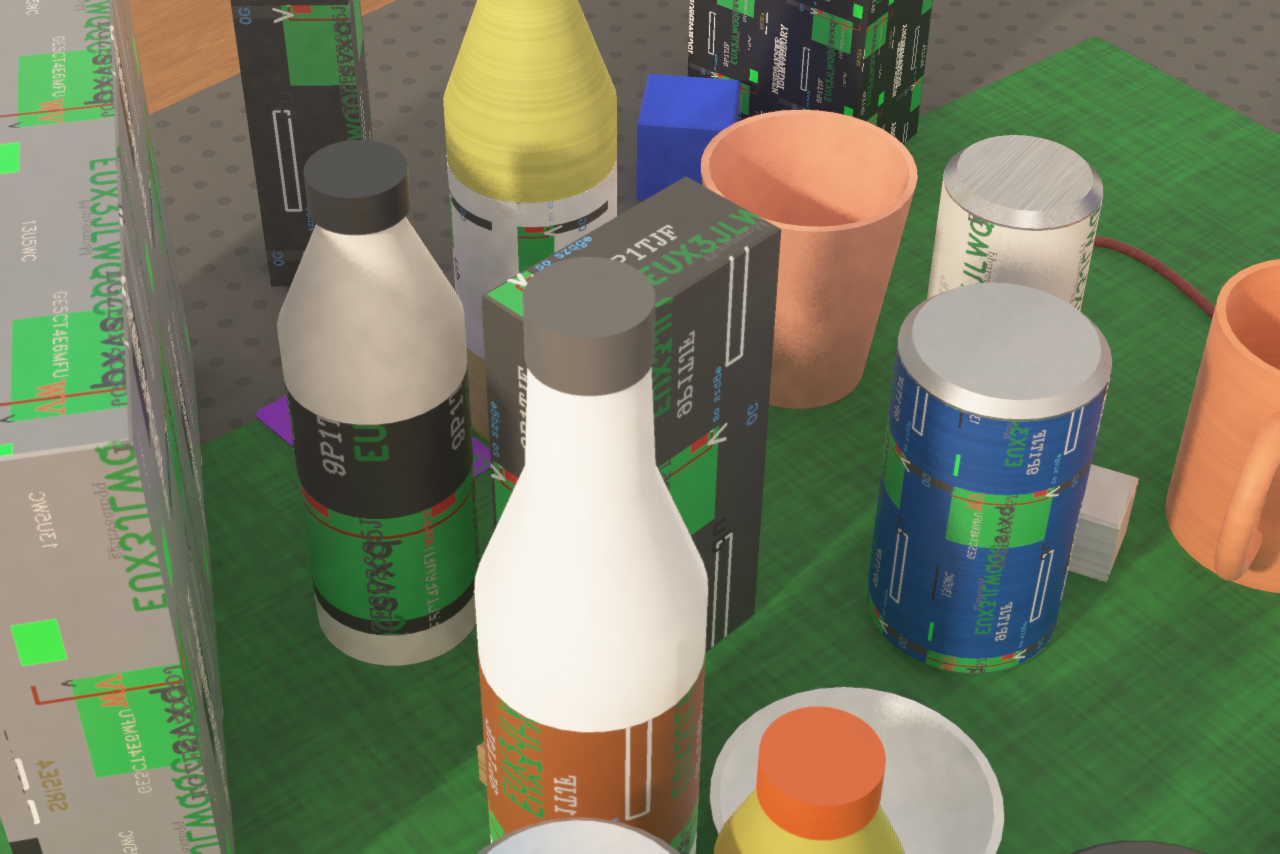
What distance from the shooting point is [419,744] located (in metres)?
0.644

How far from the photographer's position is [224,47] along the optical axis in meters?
2.128

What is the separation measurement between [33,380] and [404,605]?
212mm

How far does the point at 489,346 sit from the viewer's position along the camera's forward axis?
56.4cm

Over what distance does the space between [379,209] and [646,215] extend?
7.8 cm

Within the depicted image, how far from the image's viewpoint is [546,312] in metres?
0.441

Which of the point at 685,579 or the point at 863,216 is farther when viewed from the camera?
the point at 863,216

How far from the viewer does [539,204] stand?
675 millimetres

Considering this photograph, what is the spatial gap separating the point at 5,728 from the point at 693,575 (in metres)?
0.177

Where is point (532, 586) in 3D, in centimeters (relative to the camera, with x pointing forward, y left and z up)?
(48.1, 2.6, -3.9)

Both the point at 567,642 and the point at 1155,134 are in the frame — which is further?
the point at 1155,134

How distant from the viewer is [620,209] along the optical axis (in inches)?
34.47

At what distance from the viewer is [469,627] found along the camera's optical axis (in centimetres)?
67.9

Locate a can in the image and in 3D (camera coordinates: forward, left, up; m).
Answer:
[984, 474], at (0.604, -0.105, -0.015)

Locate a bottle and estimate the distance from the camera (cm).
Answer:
[592, 580], 47.6 cm

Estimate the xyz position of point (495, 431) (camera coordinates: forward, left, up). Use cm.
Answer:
(58.5, 4.3, -0.1)

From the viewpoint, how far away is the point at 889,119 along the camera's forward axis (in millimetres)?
887

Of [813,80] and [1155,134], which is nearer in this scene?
[813,80]

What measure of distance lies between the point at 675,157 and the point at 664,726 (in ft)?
1.310
